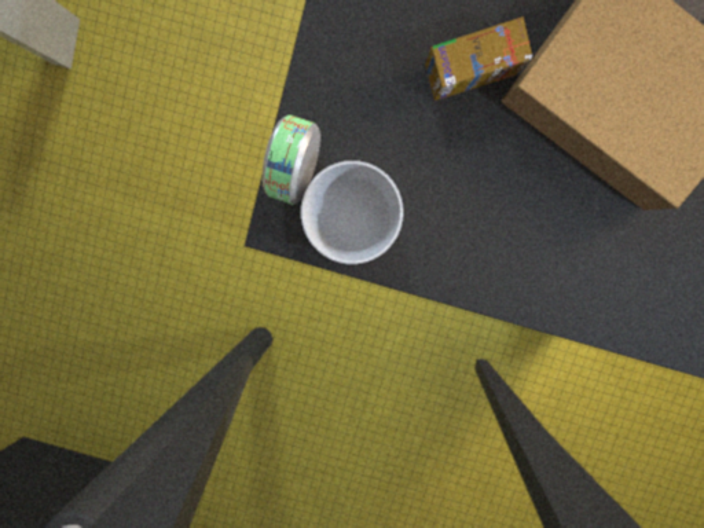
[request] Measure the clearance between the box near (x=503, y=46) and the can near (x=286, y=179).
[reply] ~13.4 centimetres
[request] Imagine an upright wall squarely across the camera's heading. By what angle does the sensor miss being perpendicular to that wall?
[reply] ~6°
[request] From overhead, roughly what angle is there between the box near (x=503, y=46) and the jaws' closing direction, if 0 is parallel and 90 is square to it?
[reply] ~17°
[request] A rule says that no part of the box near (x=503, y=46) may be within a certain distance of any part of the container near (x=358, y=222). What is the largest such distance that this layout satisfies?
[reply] ~10.9 centimetres
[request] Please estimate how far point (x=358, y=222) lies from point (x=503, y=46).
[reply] ~23.3 centimetres
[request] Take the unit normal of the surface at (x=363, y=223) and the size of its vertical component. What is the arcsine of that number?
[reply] ~90°
